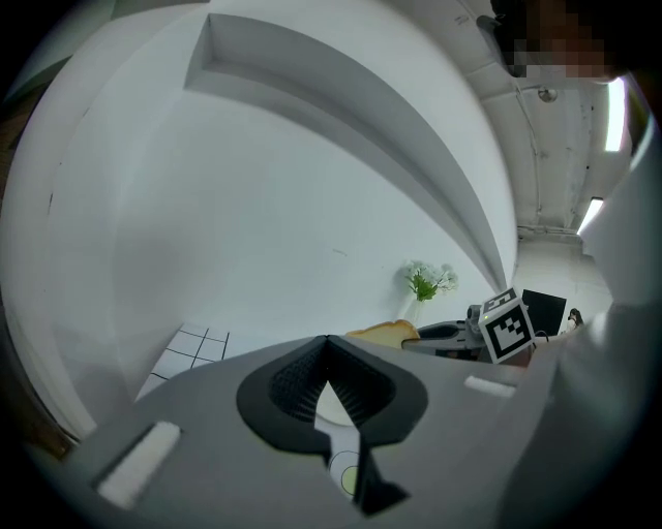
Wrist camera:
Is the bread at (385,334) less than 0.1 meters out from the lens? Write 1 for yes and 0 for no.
0
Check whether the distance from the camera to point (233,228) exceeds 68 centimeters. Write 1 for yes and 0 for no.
0
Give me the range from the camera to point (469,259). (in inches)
The depth is 34.2 inches.
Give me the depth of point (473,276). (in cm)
It's roughly 96.6 centimeters from the lens.
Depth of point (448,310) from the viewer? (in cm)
82.5 centimeters or so.
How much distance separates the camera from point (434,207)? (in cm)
Looks like 60.0 centimeters.
